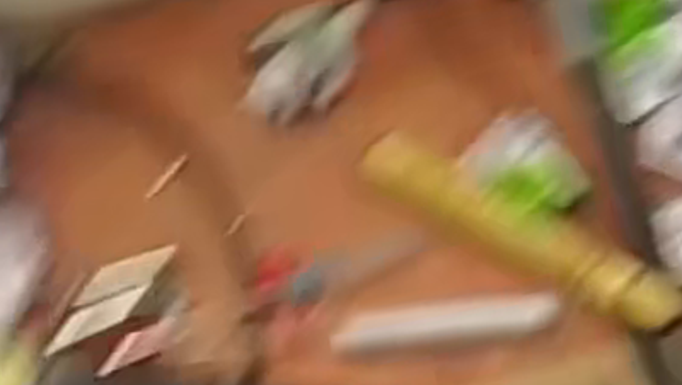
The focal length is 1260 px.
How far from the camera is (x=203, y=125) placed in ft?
1.732

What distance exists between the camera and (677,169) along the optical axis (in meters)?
0.505

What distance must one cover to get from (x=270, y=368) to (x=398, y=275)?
61 mm

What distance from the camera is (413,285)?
49.2 centimetres

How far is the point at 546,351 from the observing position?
468 millimetres

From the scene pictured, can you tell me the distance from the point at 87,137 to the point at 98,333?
0.282 feet

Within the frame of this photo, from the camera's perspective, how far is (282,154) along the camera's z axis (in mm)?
522

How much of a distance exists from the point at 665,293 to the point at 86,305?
8.63 inches

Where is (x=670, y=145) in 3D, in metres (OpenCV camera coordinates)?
(0.135, -0.019, 0.507)

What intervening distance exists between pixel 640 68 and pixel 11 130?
0.851 feet

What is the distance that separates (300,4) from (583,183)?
0.481 feet

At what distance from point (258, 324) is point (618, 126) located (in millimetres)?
166

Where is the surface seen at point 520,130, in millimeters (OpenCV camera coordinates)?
(72, -25, 501)

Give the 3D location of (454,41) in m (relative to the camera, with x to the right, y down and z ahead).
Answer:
(0.047, -0.063, 0.521)

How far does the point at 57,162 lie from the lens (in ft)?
1.697

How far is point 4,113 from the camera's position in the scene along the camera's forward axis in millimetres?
521

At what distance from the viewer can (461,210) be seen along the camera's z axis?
49.9 centimetres

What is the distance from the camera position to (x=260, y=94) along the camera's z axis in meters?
0.529
